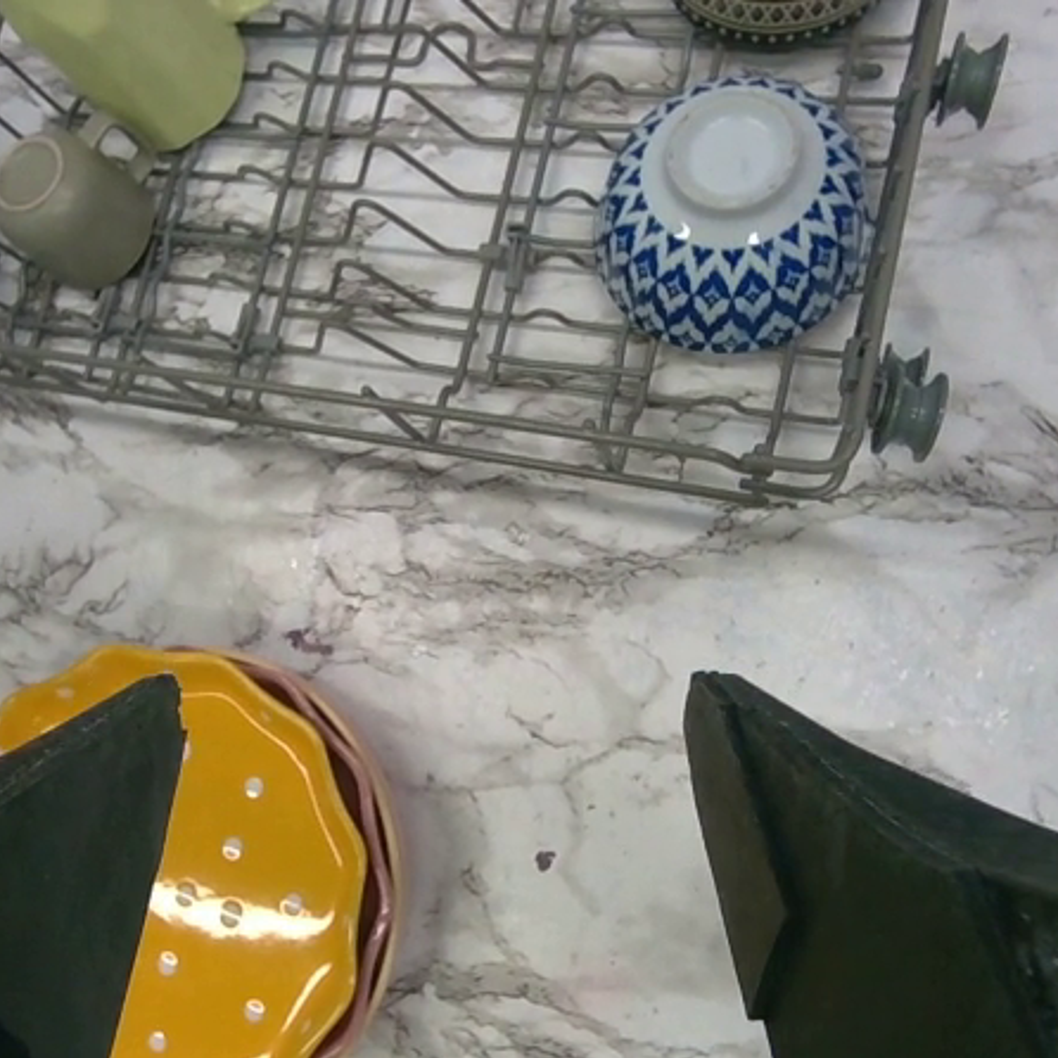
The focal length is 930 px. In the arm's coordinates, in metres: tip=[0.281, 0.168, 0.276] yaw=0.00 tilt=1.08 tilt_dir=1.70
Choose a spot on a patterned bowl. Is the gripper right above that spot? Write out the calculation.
Patterned bowl: at (734, 212)
Going straight down, the gripper lands at: (616, 735)
Error right in the image ≈ 0.061 m
Error up in the image ≈ 0.192 m
Image right, in the arm's axes = (cos(yaw), sin(yaw)) = (cos(0.00), sin(0.00)) = (1.000, 0.000)
Image up, in the arm's axes = (-sin(yaw), cos(yaw)) = (0.000, 1.000)
Move = error right × image right + error up × image up = 0.061 × (1.000, 0.000) + 0.192 × (0.000, 1.000) = (0.061, 0.192) m
New position = tip + move = (0.281, 0.168) + (0.061, 0.192) = (0.342, 0.360) m
Distance to move = √(0.061² + 0.192²) = 0.201 m
Lined up (within 0.02 m)? 0.201 ≥ 0.02, so no
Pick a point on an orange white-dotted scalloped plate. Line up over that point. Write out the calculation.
Orange white-dotted scalloped plate: at (243, 978)
Going straight down, the gripper lands at: (616, 735)
Error right in the image ≈ -0.147 m
Error up in the image ≈ -0.095 m
Image right, in the arm's axes = (cos(yaw), sin(yaw)) = (cos(0.00), sin(0.00)) = (1.000, 0.000)
Image up, in the arm's axes = (-sin(yaw), cos(yaw)) = (0.000, 1.000)
Move = error right × image right + error up × image up = -0.147 × (1.000, 0.000) + (-0.095) × (0.000, 1.000) = (-0.147, -0.095) m
New position = tip + move = (0.281, 0.168) + (-0.147, -0.095) = (0.134, 0.073) m
Distance to move = √((-0.147)² + (-0.095)²) = 0.175 m
Lined up to begin with (within 0.02 m)? 0.175 ≥ 0.02, so no
